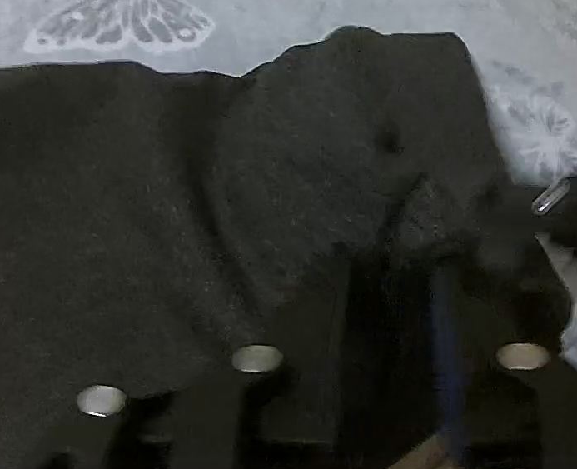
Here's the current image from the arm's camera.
the point at (20, 384) distance from lens: 15.3 centimetres
the point at (239, 155) distance from lens: 21.1 centimetres
the point at (7, 456) distance from lens: 14.0 centimetres
the point at (54, 62) distance from lens: 23.4 centimetres
